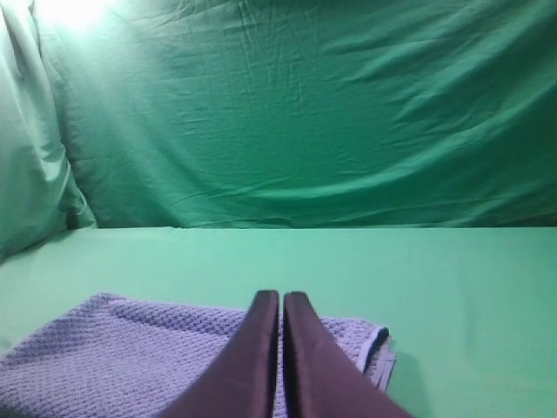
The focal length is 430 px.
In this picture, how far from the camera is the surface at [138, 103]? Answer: Around 88.4 centimeters
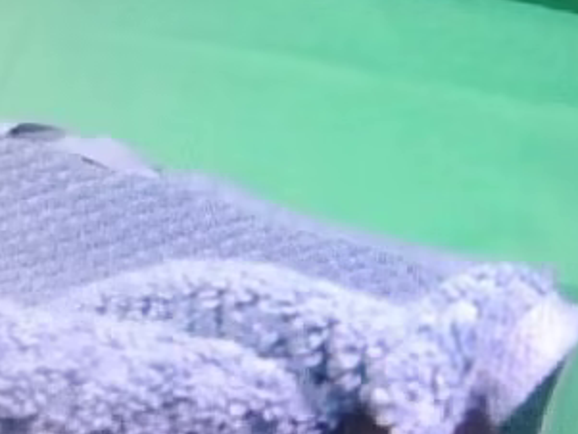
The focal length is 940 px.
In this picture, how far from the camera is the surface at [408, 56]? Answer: Around 42.4 centimeters
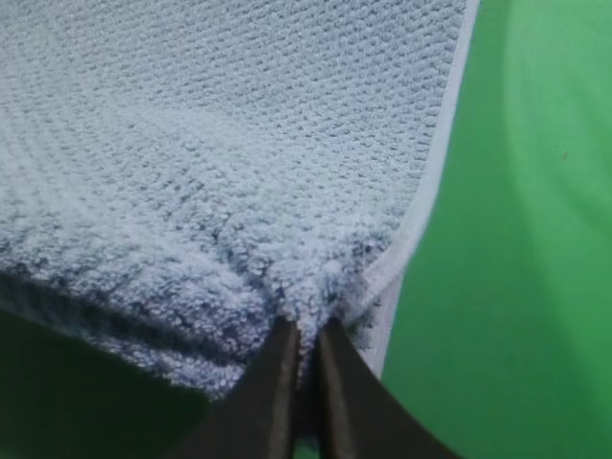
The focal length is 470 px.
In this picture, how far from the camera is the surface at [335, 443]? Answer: Around 7.2 centimeters
